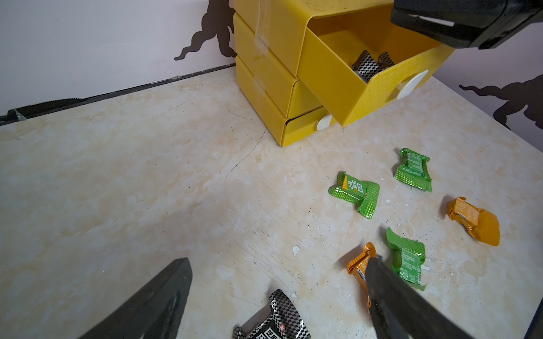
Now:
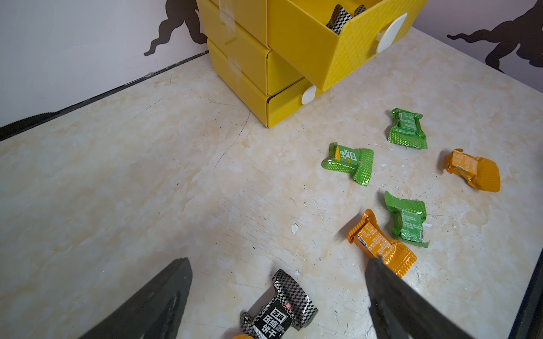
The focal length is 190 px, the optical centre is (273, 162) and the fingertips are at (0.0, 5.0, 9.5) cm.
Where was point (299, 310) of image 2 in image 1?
[292, 334]
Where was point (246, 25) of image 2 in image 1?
[279, 54]
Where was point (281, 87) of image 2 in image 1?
[301, 112]
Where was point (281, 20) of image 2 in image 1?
[314, 58]
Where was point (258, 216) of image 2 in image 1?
[262, 232]
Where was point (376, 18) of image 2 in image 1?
[401, 72]
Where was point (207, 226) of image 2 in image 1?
[212, 233]
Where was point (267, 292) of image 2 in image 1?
[262, 309]
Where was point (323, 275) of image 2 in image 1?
[319, 302]
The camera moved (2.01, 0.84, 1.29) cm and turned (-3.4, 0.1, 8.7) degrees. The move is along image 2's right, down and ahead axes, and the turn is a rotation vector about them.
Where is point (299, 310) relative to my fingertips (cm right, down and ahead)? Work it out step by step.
Match in image 1: (292, 334)
Lens distortion: small
With the camera's turn undone = (292, 334) rotated by (3.4, -0.1, -8.7) degrees = (314, 310)
Parallax in x = 314 - 299 = 15 px
Pixels from centre = 314 - 273 = 41 px
Depth = (focal length * move right - pixels from centre * move ahead) / parallax = (190 * 2.01 - 41 * 1.29) / 15 = (381.9 - 52.89) / 15 = 329.01 / 15 = 21.9 cm
Right of the camera: about 3.0 cm
Down from the camera: about 16.1 cm
From the fingertips = (right, down, depth) - fingertips = (3.0, 16.1, 21.9) - (0.0, 5.0, 9.5) = (3.0, 11.1, 12.4) cm
If I closed now, would that point be between the fingertips? no
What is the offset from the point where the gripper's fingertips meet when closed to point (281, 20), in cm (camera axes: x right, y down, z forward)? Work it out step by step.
Match in image 1: (314, 58)
Lens distortion: small, but non-square pixels can throw off triangulation
Depth: about 19.7 cm
Right of the camera: about 0.8 cm
Down from the camera: about -13.8 cm
From the fingertips = (right, down, depth) - fingertips = (0.8, -13.8, 19.7) - (0.0, 5.0, 9.5) = (0.8, -18.8, 10.2) cm
If I closed now, would that point be between the fingertips? no
